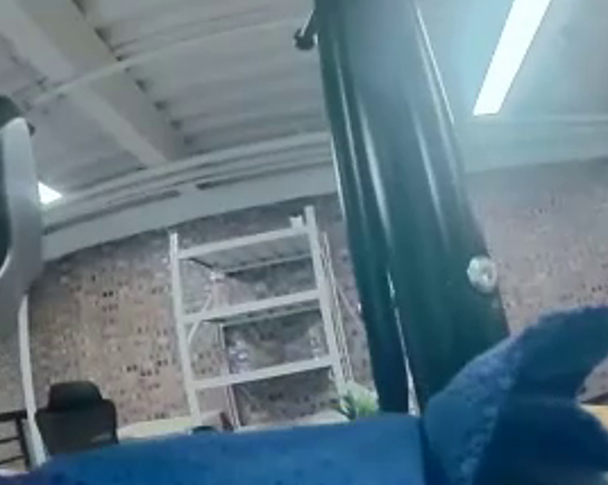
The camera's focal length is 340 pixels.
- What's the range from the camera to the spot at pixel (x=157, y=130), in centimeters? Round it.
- 273 centimeters
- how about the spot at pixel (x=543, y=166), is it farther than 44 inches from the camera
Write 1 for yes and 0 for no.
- 1
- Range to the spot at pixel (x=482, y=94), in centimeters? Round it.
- 186 centimeters
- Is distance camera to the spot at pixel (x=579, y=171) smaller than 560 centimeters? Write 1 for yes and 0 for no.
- 1
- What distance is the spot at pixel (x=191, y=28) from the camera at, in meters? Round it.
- 2.06 meters
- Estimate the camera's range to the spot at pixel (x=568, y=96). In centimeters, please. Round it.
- 220 centimeters
